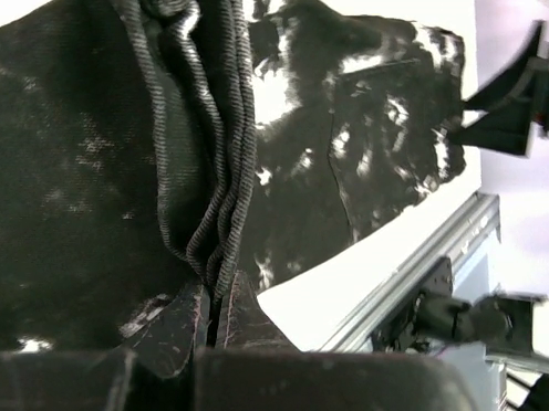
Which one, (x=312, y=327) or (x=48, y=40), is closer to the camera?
(x=48, y=40)

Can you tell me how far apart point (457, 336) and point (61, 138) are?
50.3 centimetres

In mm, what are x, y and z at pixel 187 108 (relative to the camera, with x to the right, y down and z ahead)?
(-29, -32, 144)

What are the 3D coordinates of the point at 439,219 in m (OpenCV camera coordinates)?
(0.234, 0.020, 0.636)

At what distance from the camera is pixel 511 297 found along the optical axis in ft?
1.694

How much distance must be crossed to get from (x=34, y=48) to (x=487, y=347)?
21.30 inches

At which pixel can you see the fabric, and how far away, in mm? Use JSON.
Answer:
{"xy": [198, 128], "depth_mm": 150}

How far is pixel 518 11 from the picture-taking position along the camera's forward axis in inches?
24.77

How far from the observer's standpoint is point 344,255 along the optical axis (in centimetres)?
47.3

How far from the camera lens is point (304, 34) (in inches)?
13.89

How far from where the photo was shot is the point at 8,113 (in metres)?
0.207

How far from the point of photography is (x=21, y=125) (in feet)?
0.694

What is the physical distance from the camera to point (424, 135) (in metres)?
0.516

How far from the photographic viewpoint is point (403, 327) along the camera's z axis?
58.2 cm

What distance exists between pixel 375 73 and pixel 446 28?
0.215 metres

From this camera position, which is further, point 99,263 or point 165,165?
point 99,263

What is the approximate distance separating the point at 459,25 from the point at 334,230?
37.9 centimetres

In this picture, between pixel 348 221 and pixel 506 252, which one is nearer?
pixel 348 221
